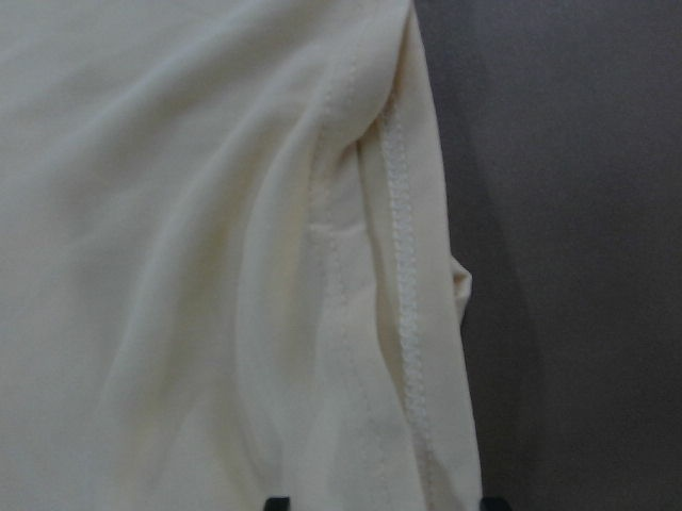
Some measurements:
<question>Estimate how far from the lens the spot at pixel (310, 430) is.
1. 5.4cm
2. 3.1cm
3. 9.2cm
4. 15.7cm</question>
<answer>4. 15.7cm</answer>
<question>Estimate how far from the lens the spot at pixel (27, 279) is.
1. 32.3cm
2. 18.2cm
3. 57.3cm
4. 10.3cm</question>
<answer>2. 18.2cm</answer>
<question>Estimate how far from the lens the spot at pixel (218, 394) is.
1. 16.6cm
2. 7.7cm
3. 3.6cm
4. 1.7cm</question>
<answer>1. 16.6cm</answer>
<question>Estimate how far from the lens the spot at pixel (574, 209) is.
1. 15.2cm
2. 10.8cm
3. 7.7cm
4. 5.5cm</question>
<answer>1. 15.2cm</answer>
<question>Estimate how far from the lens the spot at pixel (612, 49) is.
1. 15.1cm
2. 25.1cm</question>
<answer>1. 15.1cm</answer>
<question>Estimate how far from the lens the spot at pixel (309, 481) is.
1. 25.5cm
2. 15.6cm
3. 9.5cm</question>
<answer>2. 15.6cm</answer>
